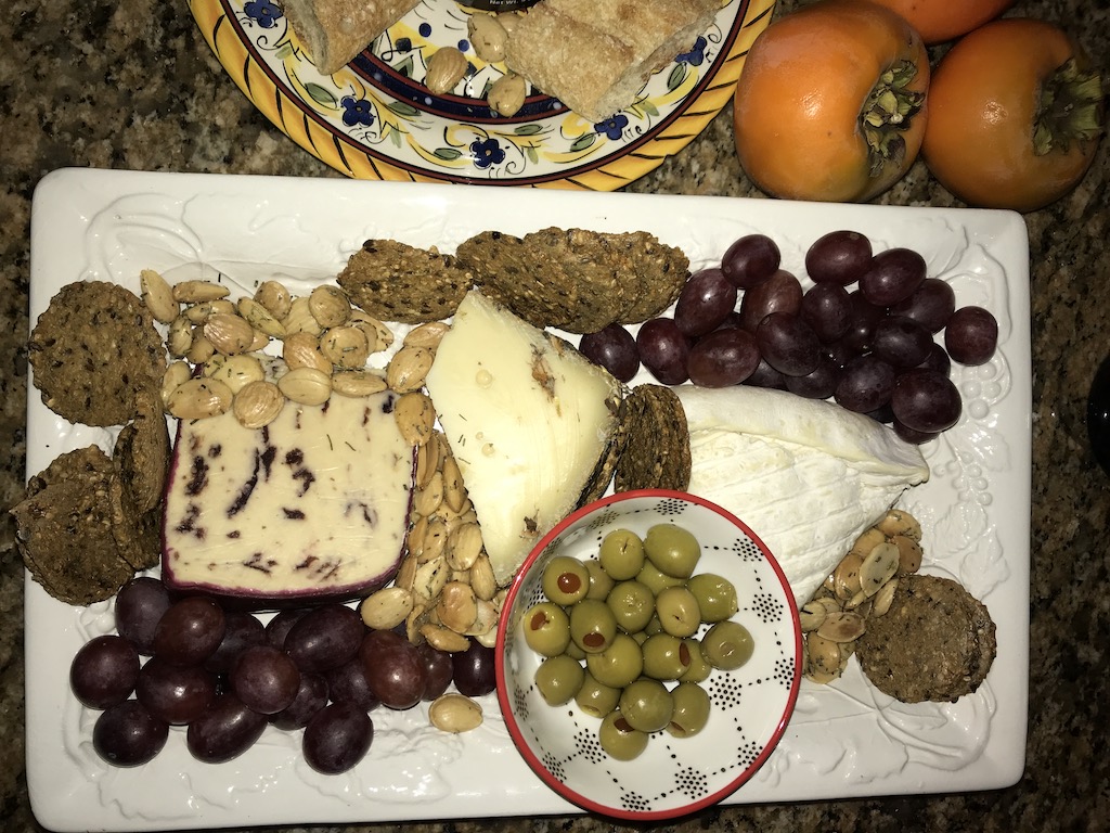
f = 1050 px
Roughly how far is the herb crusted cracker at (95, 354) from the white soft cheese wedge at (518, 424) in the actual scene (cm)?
16.2 cm
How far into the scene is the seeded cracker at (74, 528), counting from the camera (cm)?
39.4 cm
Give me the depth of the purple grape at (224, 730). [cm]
39.3 cm
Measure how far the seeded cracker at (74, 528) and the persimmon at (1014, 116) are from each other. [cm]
40.2 cm
